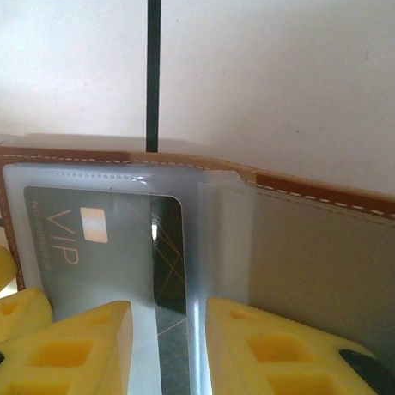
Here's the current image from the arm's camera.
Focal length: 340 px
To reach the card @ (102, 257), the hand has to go left.
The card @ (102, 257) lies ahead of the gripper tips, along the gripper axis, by 2.1 centimetres.
